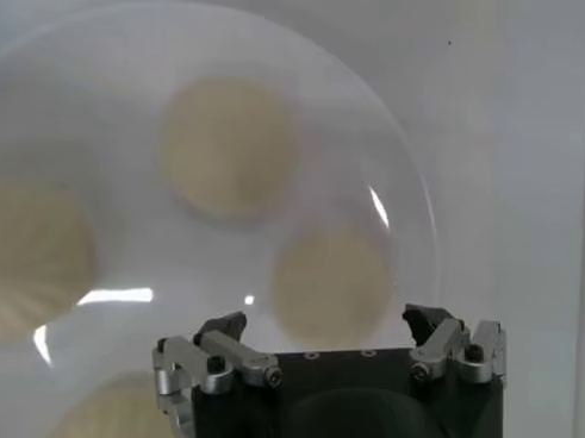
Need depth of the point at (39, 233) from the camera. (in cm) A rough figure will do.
23
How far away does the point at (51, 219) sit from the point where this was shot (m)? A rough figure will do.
0.23
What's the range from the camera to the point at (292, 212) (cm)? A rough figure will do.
27
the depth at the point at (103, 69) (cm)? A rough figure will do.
23
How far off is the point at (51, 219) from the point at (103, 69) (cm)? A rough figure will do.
9
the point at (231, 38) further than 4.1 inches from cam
yes
